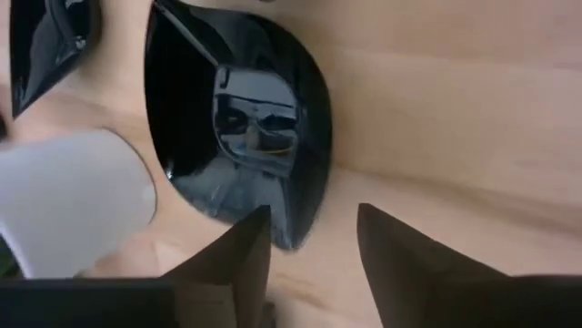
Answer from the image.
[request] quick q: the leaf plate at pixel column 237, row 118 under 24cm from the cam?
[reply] Yes.
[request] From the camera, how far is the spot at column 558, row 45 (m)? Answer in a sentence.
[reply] The distance between the lens and the spot at column 558, row 45 is 0.087m.
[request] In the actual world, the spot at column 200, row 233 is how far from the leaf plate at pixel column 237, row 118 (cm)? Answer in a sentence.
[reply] The spot at column 200, row 233 and the leaf plate at pixel column 237, row 118 sit about 9.8cm from each other.
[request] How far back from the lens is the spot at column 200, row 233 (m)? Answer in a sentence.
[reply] From where the picture was taken, the spot at column 200, row 233 is about 0.186m away.
